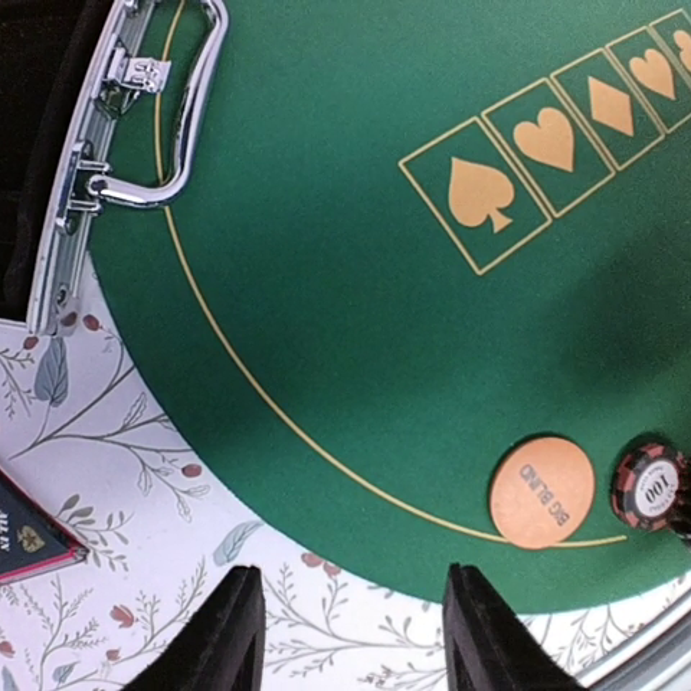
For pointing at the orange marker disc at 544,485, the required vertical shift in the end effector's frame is down.
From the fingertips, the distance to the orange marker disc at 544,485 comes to 12.3 centimetres.
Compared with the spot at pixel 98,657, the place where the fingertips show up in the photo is higher.
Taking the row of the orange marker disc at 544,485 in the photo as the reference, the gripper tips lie below it.
